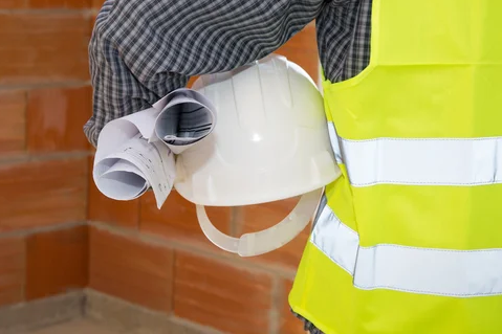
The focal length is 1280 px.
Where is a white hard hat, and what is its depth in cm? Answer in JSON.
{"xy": [259, 151], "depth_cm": 162.8}
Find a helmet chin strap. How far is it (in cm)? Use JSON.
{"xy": [266, 235], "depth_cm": 170.1}
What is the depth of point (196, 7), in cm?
153.7
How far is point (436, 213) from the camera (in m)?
1.605
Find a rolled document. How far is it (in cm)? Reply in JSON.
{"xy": [150, 146], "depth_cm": 155.5}
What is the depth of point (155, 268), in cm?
300.7
